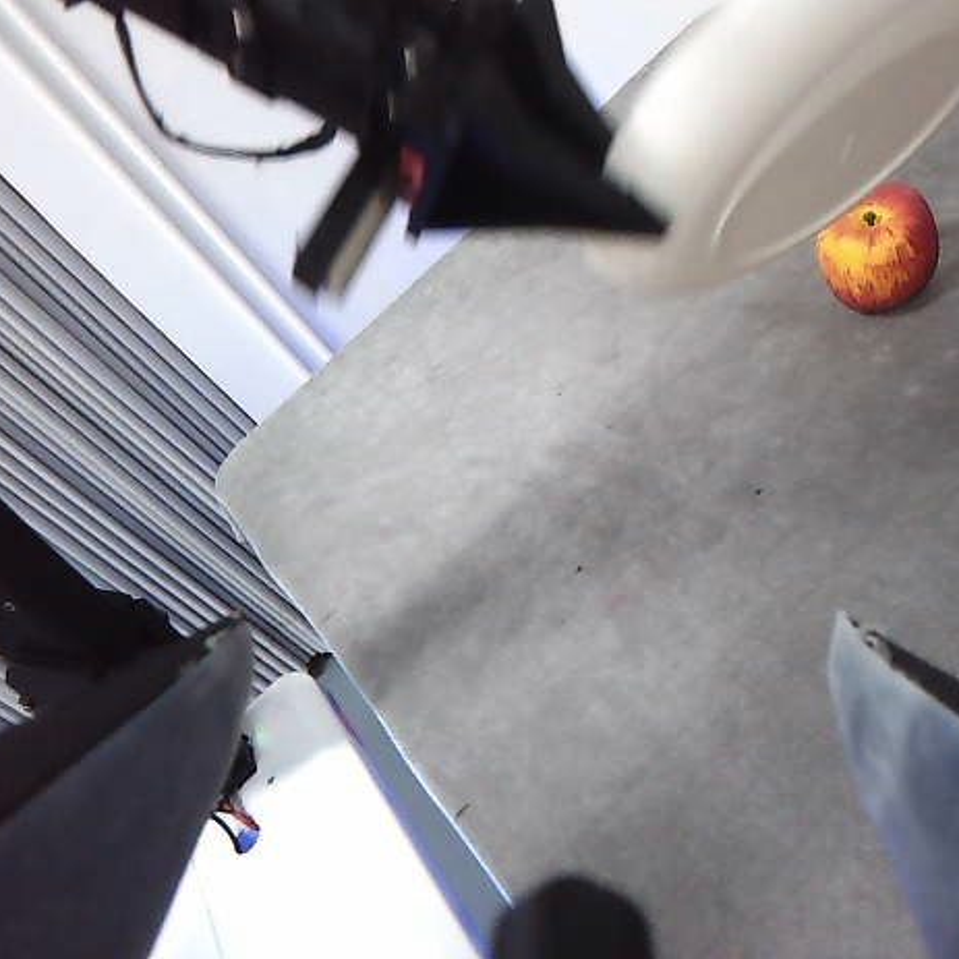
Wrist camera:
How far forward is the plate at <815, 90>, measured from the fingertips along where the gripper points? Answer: Roughly 204 mm ahead of the tips.
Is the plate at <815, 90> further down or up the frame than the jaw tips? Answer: The plate at <815, 90> is further up in the frame.
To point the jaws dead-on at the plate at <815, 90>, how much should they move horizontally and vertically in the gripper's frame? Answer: 81 mm to the right and 74 mm up to line up with the plate at <815, 90>.
